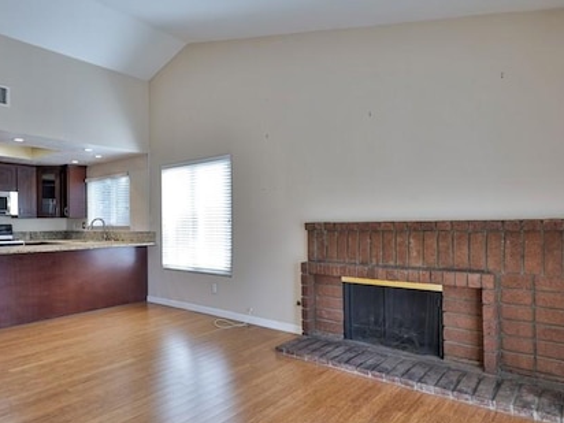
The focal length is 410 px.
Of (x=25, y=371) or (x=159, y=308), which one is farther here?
(x=159, y=308)

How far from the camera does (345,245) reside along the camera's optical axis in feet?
13.3

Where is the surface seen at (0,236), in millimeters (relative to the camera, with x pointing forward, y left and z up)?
(7157, 4956, -444)

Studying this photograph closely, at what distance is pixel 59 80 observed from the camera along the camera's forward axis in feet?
16.7

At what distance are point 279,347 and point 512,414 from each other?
6.52 feet

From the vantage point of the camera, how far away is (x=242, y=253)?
492 centimetres

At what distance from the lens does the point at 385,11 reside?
11.9 feet

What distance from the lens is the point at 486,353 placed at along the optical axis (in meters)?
3.17

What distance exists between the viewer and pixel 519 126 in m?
3.25

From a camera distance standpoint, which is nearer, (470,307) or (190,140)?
(470,307)

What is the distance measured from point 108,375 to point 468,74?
3.91 meters

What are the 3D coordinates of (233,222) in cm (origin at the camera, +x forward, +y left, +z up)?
(503, 60, -14)

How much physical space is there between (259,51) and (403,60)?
177cm

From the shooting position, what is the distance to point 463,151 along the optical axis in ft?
11.4

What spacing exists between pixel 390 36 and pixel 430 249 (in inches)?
79.5

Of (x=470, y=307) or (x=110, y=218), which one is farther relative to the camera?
(x=110, y=218)

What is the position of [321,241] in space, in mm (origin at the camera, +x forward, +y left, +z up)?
(4225, -403, -319)

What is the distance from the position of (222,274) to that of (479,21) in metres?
3.80

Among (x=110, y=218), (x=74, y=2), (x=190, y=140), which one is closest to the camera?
(x=74, y=2)

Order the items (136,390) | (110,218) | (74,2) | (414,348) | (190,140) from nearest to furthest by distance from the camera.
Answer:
1. (136,390)
2. (414,348)
3. (74,2)
4. (190,140)
5. (110,218)

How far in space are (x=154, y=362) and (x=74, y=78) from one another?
148 inches

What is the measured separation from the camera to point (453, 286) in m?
3.41

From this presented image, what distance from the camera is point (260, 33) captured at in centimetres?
461
